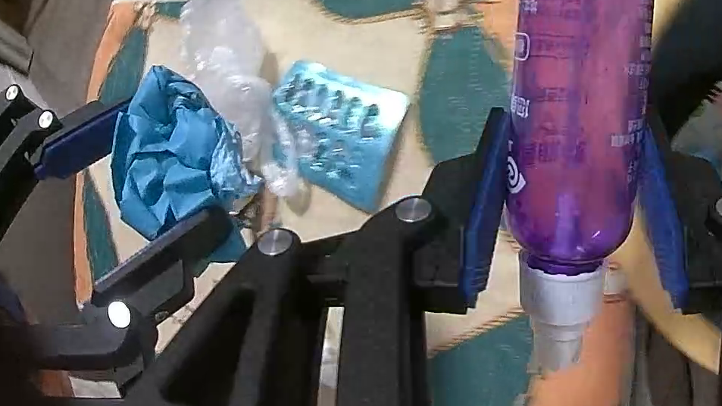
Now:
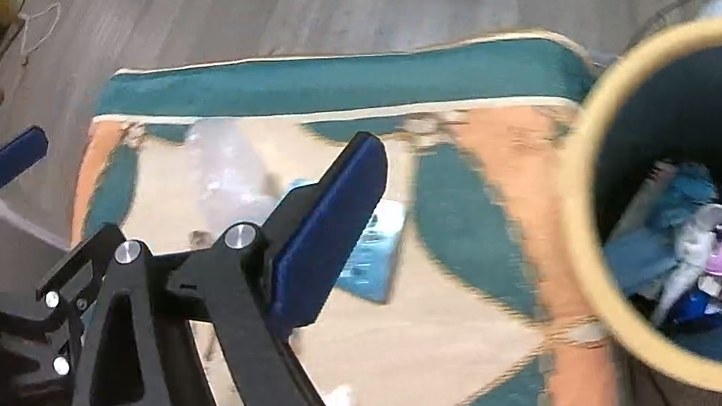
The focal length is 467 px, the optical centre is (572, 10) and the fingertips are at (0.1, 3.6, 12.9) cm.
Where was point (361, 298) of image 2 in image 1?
[350, 205]
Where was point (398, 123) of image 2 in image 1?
out of view
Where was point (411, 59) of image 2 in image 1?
out of view
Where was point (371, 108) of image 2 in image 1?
out of view
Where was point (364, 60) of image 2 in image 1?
out of view
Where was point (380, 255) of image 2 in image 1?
[373, 156]
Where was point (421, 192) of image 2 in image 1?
[429, 82]
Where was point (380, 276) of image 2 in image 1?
[370, 181]
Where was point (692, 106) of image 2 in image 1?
out of view
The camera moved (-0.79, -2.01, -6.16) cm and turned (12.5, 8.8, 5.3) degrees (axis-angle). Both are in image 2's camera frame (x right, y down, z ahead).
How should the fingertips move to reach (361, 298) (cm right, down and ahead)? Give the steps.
Same point in image 1: (350, 205)
Lens distortion: too large to triangulate
Depth ≈ 23.4 cm
Right of the camera ≈ -13.5 cm
Down from the camera ≈ 18.4 cm
Offset = (right, down, depth) - fingertips = (-13.5, 18.4, 23.4) - (0.1, 3.6, 12.9) = (-13.6, 14.8, 10.5) cm
Would closing now pinch that exact spot? no
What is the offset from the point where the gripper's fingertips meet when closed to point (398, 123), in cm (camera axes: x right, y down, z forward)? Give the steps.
Same point in image 1: out of view, so can't triangulate
Depth ≈ 30.4 cm
Right of the camera ≈ -12.2 cm
Down from the camera ≈ 7.9 cm
Offset = (right, down, depth) - fingertips = (-12.2, 7.9, 30.4) - (0.1, 3.6, 12.9) = (-12.3, 4.3, 17.5) cm
Would closing now pinch that exact spot? no
